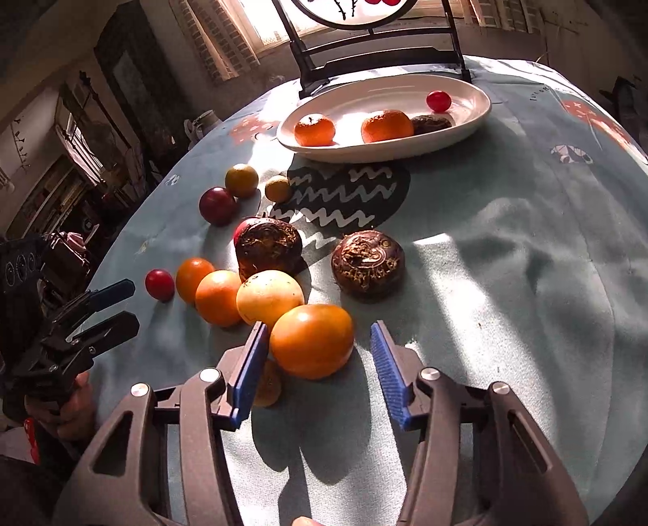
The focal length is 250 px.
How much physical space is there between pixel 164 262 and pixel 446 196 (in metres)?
0.294

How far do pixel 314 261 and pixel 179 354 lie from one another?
0.129 m

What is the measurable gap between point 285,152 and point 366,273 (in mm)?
234

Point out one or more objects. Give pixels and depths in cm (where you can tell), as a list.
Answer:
- white oval plate (466,121)
- pale blue patterned cloth (506,283): 10.9 cm
- black zigzag mat (344,194): 20.5 cm

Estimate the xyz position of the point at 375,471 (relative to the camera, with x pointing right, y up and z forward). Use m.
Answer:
(0.024, -0.093, 0.081)

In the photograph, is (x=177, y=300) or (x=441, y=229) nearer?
(x=441, y=229)

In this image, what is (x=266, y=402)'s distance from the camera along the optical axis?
112mm

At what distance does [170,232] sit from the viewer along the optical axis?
0.293 metres

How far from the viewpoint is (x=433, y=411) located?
0.057 meters

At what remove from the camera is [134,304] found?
0.231 m

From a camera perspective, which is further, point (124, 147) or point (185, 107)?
point (124, 147)

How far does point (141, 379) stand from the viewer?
0.520 ft

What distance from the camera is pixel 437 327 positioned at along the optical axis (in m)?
0.115

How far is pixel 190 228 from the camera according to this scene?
0.897ft

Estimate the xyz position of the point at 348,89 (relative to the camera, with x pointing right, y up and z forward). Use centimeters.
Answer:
(4.2, 27.4, 31.9)

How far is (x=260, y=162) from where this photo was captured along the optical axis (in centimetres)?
30.3

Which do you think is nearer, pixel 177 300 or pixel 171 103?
pixel 177 300

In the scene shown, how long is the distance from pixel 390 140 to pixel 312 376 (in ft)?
0.581
